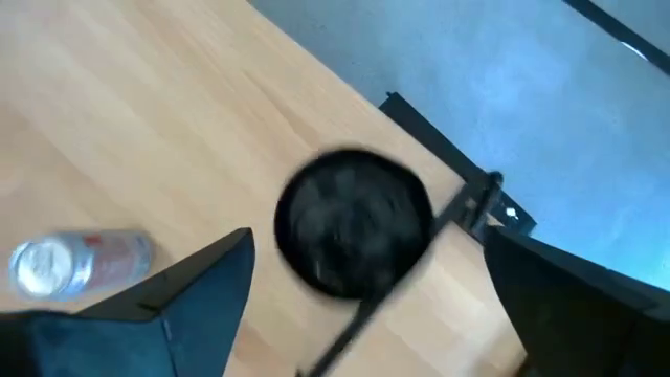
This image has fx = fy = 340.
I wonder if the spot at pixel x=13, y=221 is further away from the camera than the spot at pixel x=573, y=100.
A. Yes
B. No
B. No
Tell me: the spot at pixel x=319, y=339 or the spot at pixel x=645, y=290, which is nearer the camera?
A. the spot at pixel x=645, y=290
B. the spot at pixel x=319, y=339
A. the spot at pixel x=645, y=290
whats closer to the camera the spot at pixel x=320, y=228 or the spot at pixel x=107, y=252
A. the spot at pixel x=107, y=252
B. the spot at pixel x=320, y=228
B. the spot at pixel x=320, y=228
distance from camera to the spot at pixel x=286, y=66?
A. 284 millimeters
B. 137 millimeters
A. 284 millimeters
